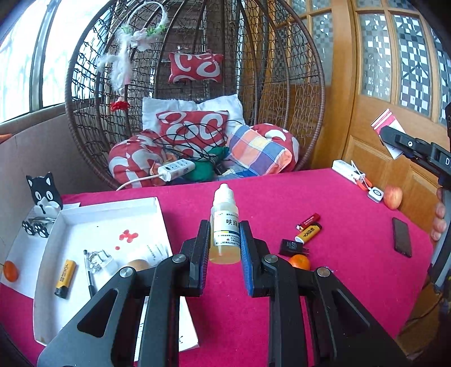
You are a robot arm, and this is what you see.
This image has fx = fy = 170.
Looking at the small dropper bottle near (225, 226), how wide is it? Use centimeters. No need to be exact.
2 centimeters
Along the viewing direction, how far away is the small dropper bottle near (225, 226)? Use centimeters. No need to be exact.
11 centimeters
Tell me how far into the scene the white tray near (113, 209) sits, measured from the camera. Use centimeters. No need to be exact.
33 centimeters
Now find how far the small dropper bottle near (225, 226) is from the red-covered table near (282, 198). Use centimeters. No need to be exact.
39 centimeters
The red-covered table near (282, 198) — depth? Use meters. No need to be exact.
0.46 meters
